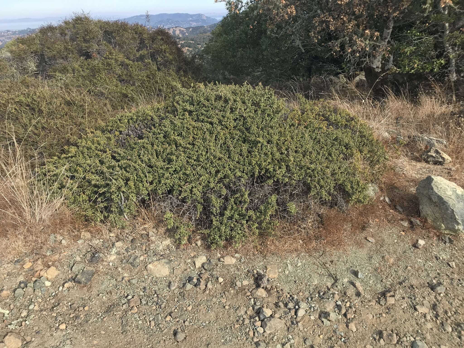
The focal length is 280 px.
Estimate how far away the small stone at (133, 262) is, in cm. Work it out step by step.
Edge pixels: (138, 255), (131, 265)
True span: about 12.5 cm
Span in pixels = sqrt((138 - 131)^2 + (265 - 255)^2) = 12 px
Distance from the camera = focal length * true span / span in pixels = 280 * 12.5 / 12 = 291.7 cm
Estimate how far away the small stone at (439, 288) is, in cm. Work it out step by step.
Edge pixels: (432, 288), (445, 288)
True span: about 12.3 cm
Span in pixels = 445 - 432 = 13 px
Distance from the camera = focal length * true span / span in pixels = 280 * 12.3 / 13 = 264.9 cm
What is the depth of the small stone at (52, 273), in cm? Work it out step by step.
Edge pixels: (46, 277), (56, 268)
True span: about 13.1 cm
Span in pixels = sqrt((56 - 46)^2 + (277 - 268)^2) = 13 px
Distance from the camera = focal length * true span / span in pixels = 280 * 13.1 / 13 = 282.2 cm
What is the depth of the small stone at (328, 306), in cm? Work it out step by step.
Edge pixels: (322, 305), (335, 305)
True span: about 11.3 cm
Span in pixels = 335 - 322 = 13 px
Distance from the camera = focal length * true span / span in pixels = 280 * 11.3 / 13 = 243.4 cm
